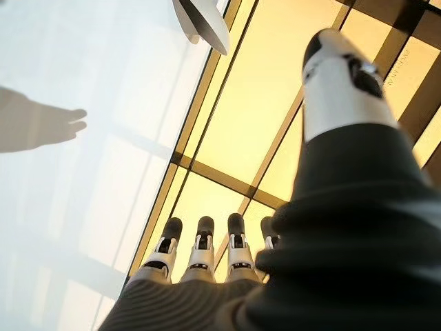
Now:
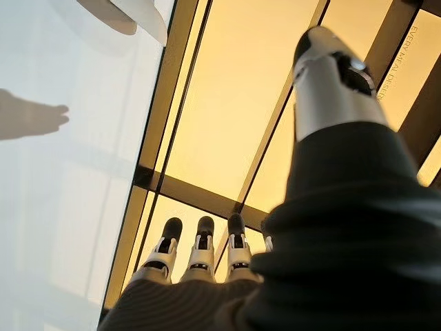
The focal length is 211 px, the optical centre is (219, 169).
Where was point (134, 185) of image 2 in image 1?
[171, 162]
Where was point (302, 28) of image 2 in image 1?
hidden
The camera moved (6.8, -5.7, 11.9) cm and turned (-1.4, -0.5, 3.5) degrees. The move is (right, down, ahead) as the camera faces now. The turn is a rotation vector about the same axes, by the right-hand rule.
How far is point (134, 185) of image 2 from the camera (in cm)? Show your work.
In image 1: (171, 162)
Lens distortion: small
With the camera's turn undone = (171, 162) rotated by (1.4, 0.5, -3.5) degrees = (172, 160)
Shift in x = 172 - 134 = 38 px
Pixels from centre = 172 - 219 = -47 px
Depth = (focal length · move right - pixels from centre · move ahead) / shift = (211 · 6.8 - (-47) · 11.9) / 38 = (1434.8 - (-559.3)) / 38 = 1994.1 / 38 = 52.5 cm
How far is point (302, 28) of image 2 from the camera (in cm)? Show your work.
In image 1: hidden, so can't triangulate
Estimated depth ≈ 44.1 cm
